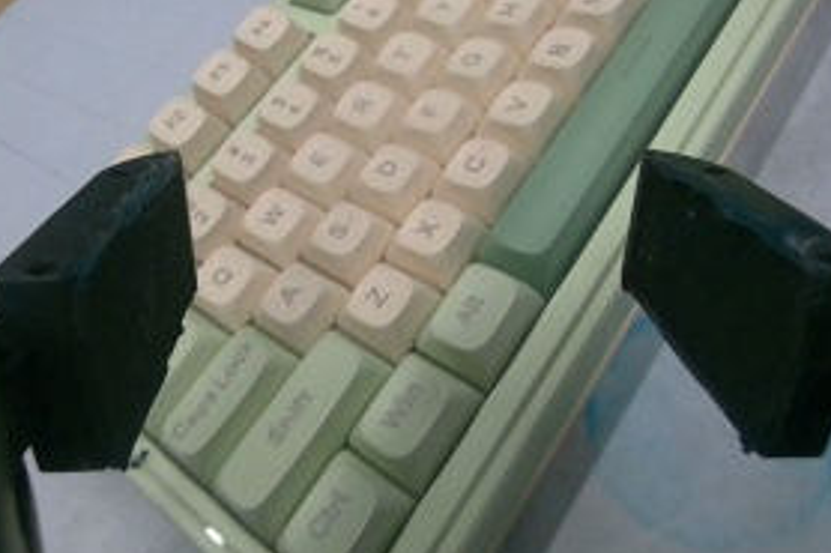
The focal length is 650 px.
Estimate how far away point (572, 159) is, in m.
0.141
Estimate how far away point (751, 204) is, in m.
0.084
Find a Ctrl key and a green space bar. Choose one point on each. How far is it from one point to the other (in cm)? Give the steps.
Ctrl key: pixel (342, 527), depth ≈ 11.4 cm
Green space bar: pixel (560, 204), depth ≈ 13.5 cm
Difference across the image ≈ 7.3 cm
Depth difference = 13.5 − 11.4 = 2.1 cm
Total distance = √(difference across the image² + depth difference²) = √(7.3² + 2.1²) = 7.6 cm
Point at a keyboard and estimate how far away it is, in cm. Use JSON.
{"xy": [524, 28], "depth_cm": 16.5}
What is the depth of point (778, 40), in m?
0.155
